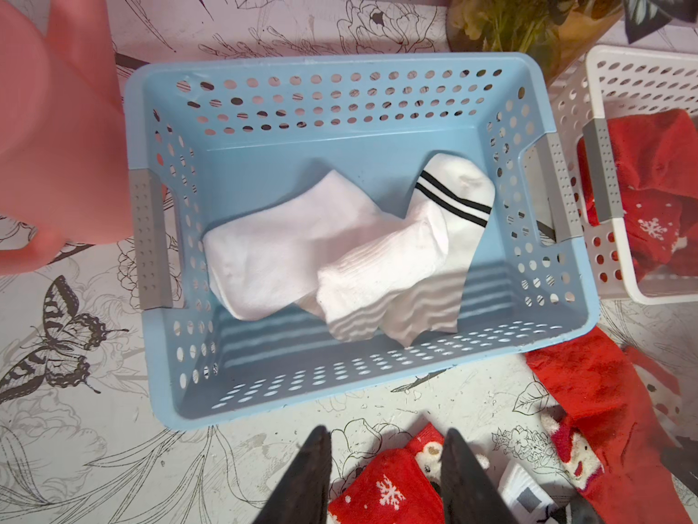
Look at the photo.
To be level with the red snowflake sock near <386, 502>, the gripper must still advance 7.4 centimetres.
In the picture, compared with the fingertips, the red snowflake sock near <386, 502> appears lower.
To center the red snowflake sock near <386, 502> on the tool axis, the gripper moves 0.0 centimetres left and 16.7 centimetres down.
